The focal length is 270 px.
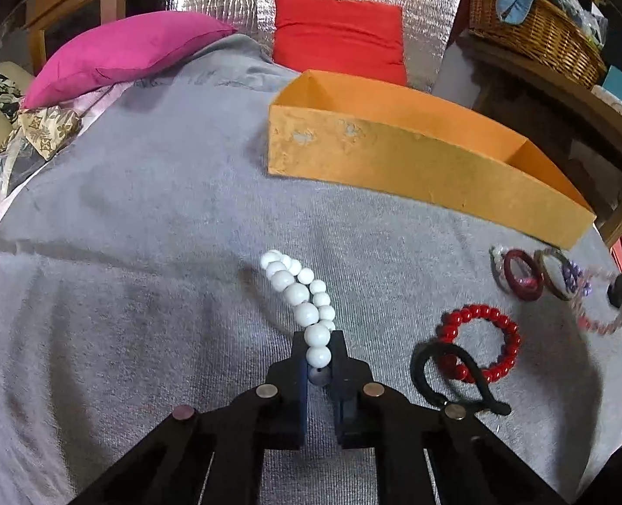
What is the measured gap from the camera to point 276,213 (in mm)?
195

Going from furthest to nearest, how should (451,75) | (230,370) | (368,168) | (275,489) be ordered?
(451,75), (368,168), (230,370), (275,489)

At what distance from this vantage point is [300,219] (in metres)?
0.19

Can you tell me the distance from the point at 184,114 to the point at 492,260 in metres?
0.42

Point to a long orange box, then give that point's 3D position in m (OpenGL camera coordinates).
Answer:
[401,163], at (0.071, 0.072, -0.196)

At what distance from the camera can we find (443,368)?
0.414 feet

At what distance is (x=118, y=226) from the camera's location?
0.570 ft

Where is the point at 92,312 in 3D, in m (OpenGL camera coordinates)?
(-0.139, -0.035, -0.125)

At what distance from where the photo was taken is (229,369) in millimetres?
120

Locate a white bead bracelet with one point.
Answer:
(296, 293)

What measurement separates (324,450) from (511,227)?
0.848ft

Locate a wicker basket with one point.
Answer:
(540, 28)

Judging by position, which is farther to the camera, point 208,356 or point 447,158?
point 447,158

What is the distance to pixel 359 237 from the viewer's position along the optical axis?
0.18 m

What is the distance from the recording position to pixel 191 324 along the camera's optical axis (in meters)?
0.13

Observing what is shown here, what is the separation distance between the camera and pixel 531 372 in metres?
0.12

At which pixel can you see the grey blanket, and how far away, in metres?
[139, 276], 0.147 metres

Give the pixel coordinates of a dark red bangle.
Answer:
(522, 273)

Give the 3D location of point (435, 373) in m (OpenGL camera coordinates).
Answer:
(0.069, -0.066, -0.125)

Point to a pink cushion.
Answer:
[126,50]

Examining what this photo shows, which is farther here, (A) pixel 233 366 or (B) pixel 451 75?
(B) pixel 451 75

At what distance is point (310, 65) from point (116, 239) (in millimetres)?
670

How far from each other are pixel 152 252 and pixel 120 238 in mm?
38
